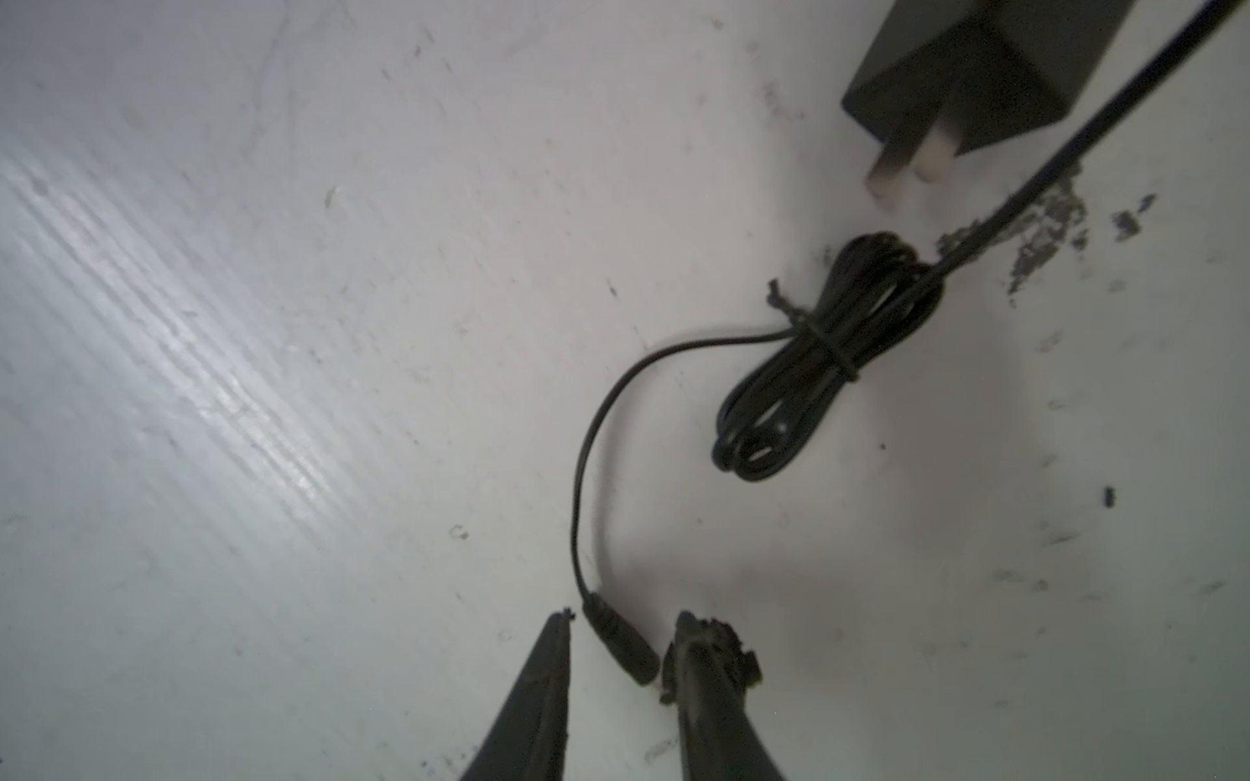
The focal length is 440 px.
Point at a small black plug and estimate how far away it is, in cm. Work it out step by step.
Pixel: (631, 649)
Edges: (586, 597), (654, 677)
Size in the image = √((654 − 586)² + (677 − 597)²) = 105 px
True size ≈ 2.8 cm
Distance from the camera = focal length × true size ÷ size in the image = 440 × 2.8 ÷ 105 = 11.7 cm
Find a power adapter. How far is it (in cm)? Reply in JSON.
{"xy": [974, 71], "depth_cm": 7.7}
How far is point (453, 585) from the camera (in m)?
0.10
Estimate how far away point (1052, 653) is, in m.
0.14
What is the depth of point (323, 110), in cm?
8.4
